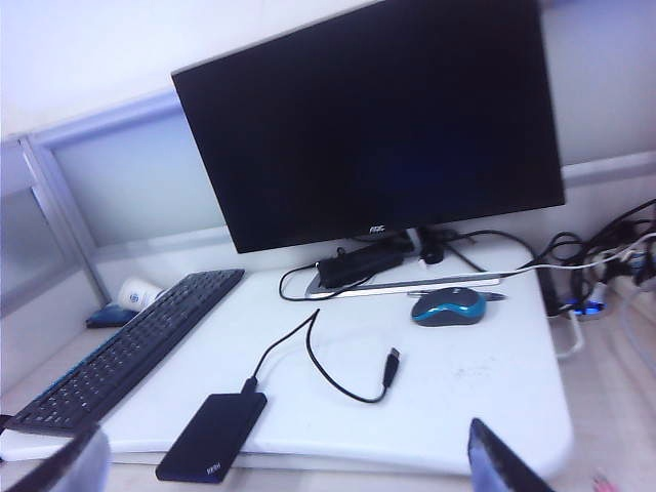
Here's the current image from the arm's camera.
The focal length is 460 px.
Input: How far does the camera sit from the point at [402, 88]?
Output: Somewhere near 64.2 centimetres.
Input: How far does the camera sit from the point at [152, 470]?
Output: Somewhere near 58.7 centimetres.
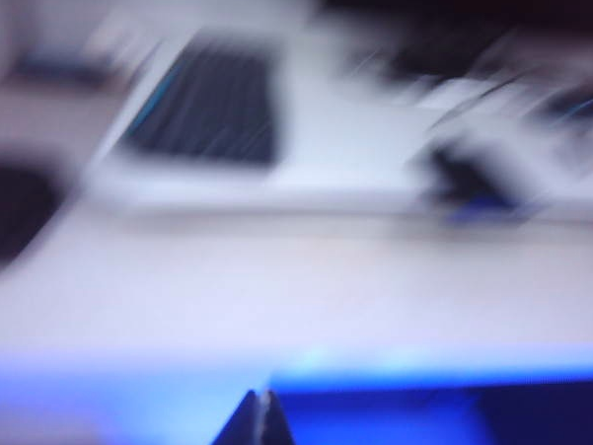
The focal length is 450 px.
Input: How far does the camera sit from the point at [376, 116]?
Output: Somewhere near 59.6 centimetres.
Input: How far does the camera sit from the point at [143, 33]?
Output: Somewhere near 74.7 centimetres.
